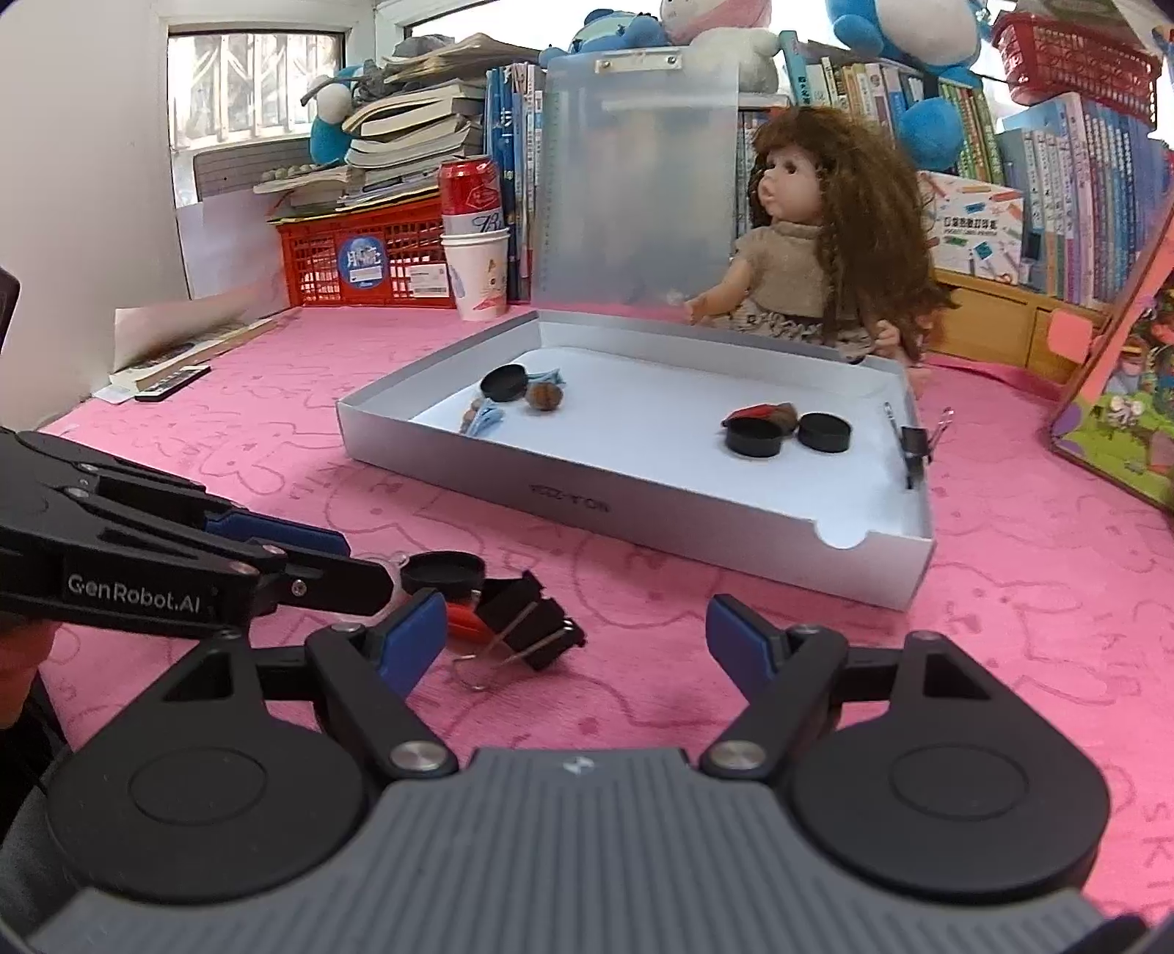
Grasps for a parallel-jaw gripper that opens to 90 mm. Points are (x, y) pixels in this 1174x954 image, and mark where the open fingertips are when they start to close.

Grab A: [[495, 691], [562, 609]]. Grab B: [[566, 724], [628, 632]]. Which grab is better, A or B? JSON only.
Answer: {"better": "A", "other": "slips"}

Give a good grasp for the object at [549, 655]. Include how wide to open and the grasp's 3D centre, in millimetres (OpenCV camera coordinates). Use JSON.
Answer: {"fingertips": [[469, 700], [584, 605]], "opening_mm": 55, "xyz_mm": [-16, 60, 173]}

